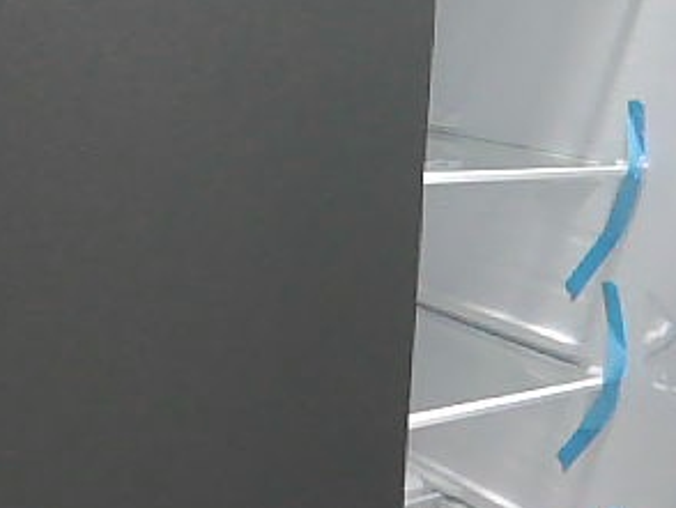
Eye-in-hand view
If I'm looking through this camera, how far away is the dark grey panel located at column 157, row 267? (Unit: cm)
Looks like 63.8 cm.
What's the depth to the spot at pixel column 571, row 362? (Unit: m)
It's about 1.101 m away.
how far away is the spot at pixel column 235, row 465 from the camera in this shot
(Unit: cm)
About 68.3 cm.
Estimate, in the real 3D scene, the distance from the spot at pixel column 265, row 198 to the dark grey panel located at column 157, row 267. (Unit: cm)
~7.4 cm
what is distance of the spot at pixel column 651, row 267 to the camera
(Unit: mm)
Approximately 1010 mm.
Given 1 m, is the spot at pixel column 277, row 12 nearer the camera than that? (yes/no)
Yes
